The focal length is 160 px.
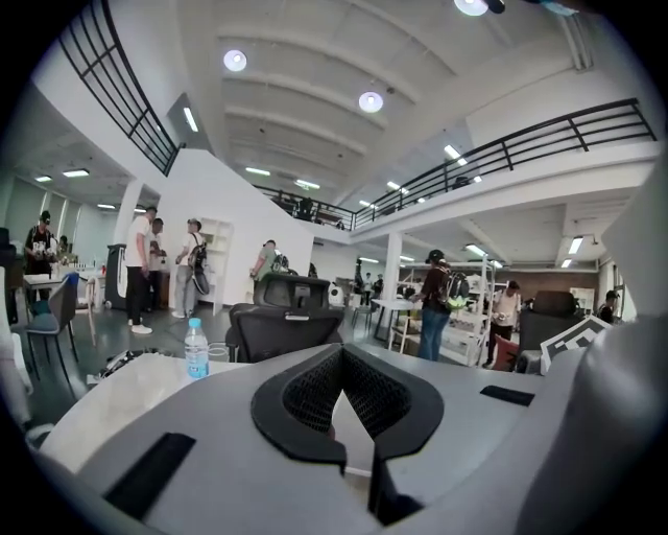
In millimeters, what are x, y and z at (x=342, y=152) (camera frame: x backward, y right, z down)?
(-4670, 196, -3919)

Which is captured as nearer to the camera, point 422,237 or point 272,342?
point 272,342

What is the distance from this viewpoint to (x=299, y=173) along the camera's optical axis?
568.9 centimetres

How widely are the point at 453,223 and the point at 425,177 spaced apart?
1.335 meters

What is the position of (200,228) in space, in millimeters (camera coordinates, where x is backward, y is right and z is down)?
(-2473, -2660, -758)

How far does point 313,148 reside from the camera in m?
4.573

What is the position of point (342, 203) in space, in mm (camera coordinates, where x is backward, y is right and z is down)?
(-6069, 232, -2568)

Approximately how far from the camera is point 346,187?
5.811 m

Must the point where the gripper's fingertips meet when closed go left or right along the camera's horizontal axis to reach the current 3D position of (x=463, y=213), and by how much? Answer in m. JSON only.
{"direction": "right", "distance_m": 2.089}

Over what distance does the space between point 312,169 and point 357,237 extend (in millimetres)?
3371

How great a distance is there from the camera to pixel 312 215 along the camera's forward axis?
15.920 ft

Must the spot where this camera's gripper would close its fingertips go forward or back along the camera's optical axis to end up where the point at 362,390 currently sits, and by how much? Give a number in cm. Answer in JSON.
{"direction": "back", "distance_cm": 3.4}

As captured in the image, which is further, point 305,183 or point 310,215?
point 305,183

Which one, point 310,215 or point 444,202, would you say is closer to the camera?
point 444,202

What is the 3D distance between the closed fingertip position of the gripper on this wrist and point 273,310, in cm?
53.8

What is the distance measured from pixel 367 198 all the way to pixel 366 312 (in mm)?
4753

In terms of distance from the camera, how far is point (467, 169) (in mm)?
2440

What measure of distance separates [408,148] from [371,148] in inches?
64.83

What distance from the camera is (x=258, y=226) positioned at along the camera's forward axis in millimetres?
3034

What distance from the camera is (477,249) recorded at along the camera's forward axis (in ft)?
10.309

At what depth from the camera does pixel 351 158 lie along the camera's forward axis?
193.99 inches

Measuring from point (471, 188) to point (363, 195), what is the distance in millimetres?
4477

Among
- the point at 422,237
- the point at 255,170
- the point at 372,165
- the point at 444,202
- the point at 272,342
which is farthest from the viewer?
the point at 255,170

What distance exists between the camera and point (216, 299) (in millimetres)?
2553

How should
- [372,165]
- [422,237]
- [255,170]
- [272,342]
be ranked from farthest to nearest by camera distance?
[255,170] → [372,165] → [422,237] → [272,342]

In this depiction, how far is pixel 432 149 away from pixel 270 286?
5.494 metres

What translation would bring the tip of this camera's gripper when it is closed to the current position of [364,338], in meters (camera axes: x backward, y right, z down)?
(-2.478, 0.474, 1.185)
